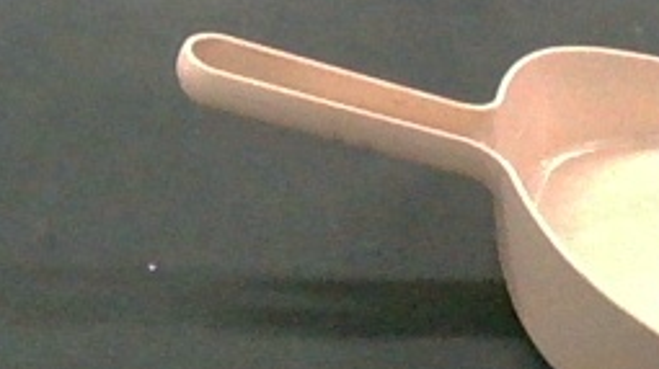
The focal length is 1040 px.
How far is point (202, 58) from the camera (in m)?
0.378
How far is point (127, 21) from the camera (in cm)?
61.2
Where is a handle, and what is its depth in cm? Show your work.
Location: (231, 76)
Edges: (180, 60), (483, 144)
Size in the image = sqrt((483 - 180)**2 + (144 - 60)**2) = 314 px
Physical size ~ 11.2 cm
Depth = focal length * physical size / size in the image = 1040 * 11.2 / 314 = 37.1 cm
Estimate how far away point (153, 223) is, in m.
0.439
